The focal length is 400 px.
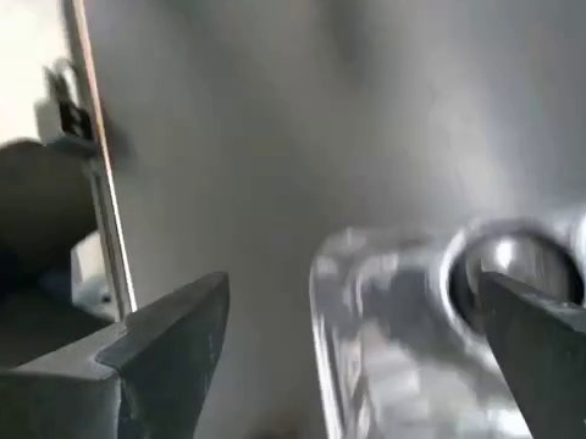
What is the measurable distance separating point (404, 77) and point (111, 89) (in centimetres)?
30.4

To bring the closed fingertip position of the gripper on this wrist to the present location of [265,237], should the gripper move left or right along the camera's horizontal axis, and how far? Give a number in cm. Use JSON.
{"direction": "left", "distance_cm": 4.0}

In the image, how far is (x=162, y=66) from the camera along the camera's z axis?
0.420m

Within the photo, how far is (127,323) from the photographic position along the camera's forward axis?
7.5 centimetres

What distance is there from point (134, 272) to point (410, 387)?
270mm

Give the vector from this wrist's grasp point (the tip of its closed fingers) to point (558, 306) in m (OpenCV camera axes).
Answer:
(0.039, -0.001, -0.029)

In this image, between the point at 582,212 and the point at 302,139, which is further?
the point at 302,139

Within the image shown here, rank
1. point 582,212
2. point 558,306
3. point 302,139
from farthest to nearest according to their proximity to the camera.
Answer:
1. point 302,139
2. point 582,212
3. point 558,306

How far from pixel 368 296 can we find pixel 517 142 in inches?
6.79

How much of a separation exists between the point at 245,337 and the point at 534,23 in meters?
0.359

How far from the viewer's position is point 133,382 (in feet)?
0.205

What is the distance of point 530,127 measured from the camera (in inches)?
12.13

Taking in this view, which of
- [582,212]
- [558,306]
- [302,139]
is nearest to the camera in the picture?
[558,306]

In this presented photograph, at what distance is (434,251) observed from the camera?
1.034 ft

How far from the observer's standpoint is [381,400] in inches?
12.13

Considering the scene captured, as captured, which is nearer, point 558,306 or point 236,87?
point 558,306

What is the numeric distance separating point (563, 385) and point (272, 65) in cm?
36.6

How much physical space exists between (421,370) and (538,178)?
17.5cm

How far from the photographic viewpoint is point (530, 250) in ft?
0.949

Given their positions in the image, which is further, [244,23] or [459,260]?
[244,23]

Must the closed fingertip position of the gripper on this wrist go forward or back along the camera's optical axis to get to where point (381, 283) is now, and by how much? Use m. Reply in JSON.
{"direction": "forward", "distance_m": 0.215}

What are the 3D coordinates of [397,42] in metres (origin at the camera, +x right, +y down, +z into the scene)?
(0.093, -0.158, 0.351)

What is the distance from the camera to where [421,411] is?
298 millimetres

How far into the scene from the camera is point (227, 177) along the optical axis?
38.0 centimetres

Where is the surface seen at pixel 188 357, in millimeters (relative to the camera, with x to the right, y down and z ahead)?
(-21, 28, 82)

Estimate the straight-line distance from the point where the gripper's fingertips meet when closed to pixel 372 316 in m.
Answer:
0.226

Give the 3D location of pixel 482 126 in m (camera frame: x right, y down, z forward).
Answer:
(0.156, -0.077, 0.319)
